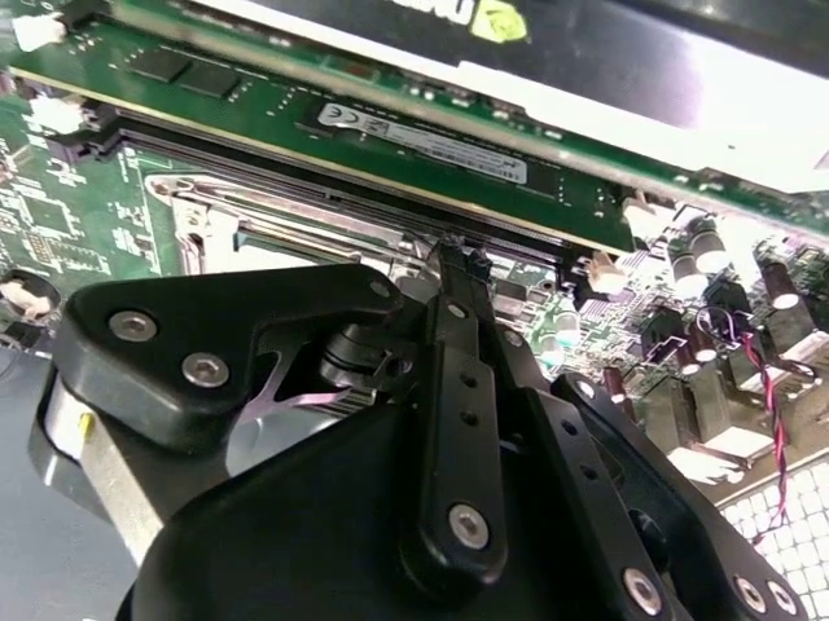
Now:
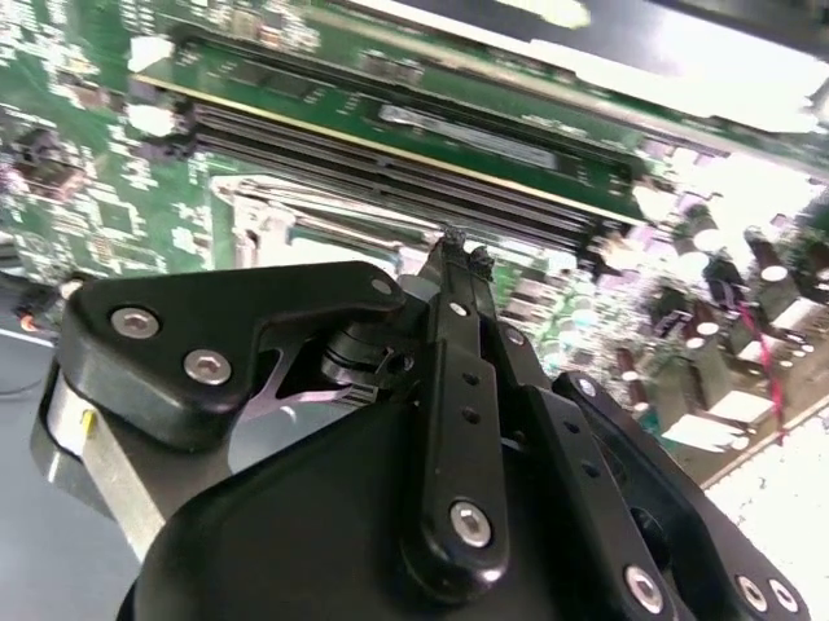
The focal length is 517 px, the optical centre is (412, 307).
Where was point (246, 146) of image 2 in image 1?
[178, 144]
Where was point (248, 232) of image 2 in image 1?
[191, 235]
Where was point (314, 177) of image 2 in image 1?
[258, 180]
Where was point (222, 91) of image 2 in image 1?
[125, 90]
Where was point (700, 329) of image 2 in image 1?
[696, 356]
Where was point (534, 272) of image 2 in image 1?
[512, 286]
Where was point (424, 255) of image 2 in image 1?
[387, 267]
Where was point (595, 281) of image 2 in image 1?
[578, 305]
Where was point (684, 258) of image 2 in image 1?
[682, 281]
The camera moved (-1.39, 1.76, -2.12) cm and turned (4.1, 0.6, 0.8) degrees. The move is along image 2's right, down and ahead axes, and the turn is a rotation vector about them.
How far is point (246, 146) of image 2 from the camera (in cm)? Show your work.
Same point in image 1: (178, 144)
Lens distortion: small
Without the rotation = (178, 144) rotated by (-4.1, -0.6, -0.8) degrees = (174, 186)
Shift in x = 174 - 246 = -72 px
Pixels from centre = 174 - 412 = -238 px
Depth = (focal length · move right - pixels from centre · move ahead) / shift = (517 · (-1.39) - (-238) · (-2.12)) / (-72) = (-718.63 - 504.56) / (-72) = -1223.19 / (-72) = 17.0 cm
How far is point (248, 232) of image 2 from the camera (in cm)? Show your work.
Same point in image 1: (191, 235)
Lens distortion: small
Without the rotation = (191, 235) rotated by (-4.1, -0.6, -0.8) degrees = (185, 275)
Shift in x = 185 - 248 = -63 px
Pixels from centre = 185 - 412 = -227 px
Depth = (focal length · move right - pixels from centre · move ahead) / shift = (517 · (-1.39) - (-227) · (-2.12)) / (-63) = (-718.63 - 481.24) / (-63) = -1199.87 / (-63) = 19.0 cm
